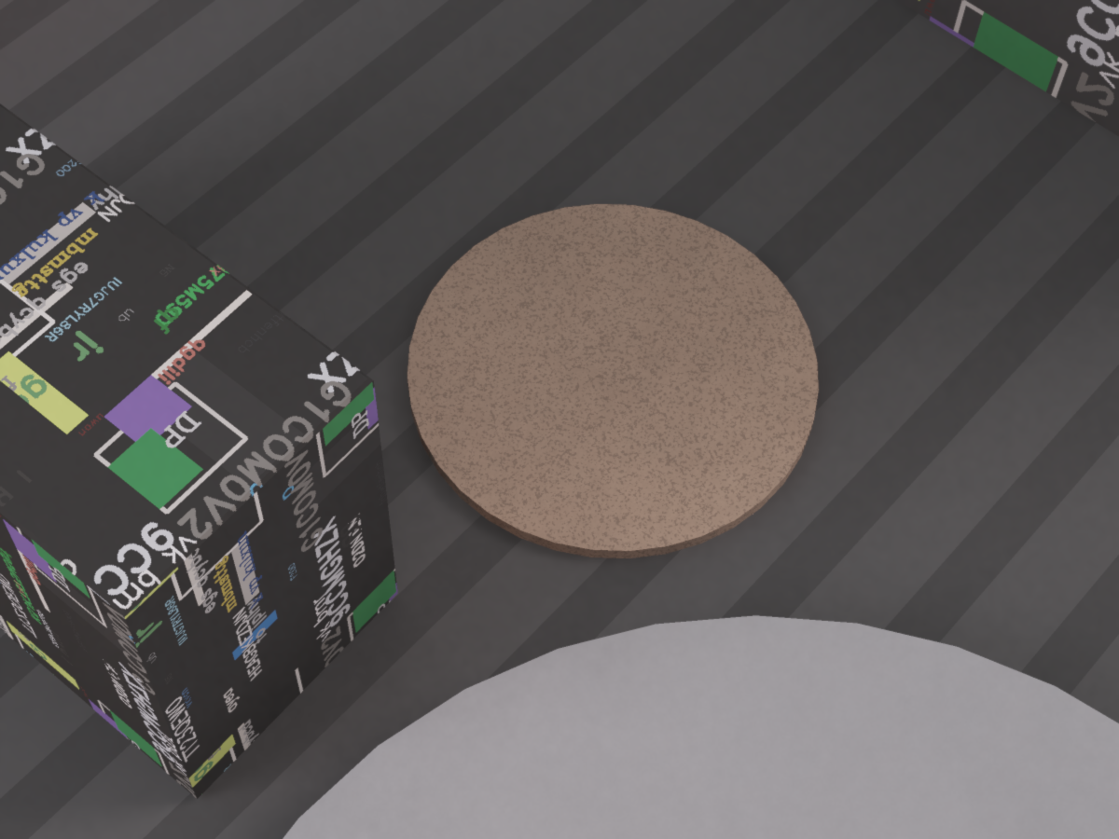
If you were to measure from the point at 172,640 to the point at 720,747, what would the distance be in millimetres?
127

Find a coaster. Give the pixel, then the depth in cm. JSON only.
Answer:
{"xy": [613, 380], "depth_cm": 48.5}

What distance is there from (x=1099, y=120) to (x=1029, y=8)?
3.8cm

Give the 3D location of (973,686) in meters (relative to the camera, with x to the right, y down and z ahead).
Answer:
(0.092, 0.059, 0.429)

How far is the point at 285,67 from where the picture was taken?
54.1cm

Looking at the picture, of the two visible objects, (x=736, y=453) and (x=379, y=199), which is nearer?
(x=736, y=453)

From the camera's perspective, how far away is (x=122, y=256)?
38.9 cm

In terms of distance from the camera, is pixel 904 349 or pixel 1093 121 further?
pixel 1093 121

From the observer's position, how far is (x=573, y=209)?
51.3 centimetres

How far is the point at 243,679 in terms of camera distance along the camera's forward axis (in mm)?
411

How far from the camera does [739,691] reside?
0.430 m

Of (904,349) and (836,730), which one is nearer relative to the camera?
(836,730)

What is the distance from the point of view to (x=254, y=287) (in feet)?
1.649

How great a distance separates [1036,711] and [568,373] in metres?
0.141

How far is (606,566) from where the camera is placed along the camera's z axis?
0.463 metres

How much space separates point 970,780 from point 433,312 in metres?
0.177

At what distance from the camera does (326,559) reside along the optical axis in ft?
1.345

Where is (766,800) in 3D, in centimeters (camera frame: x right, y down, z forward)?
(4.6, 8.4, 42.4)
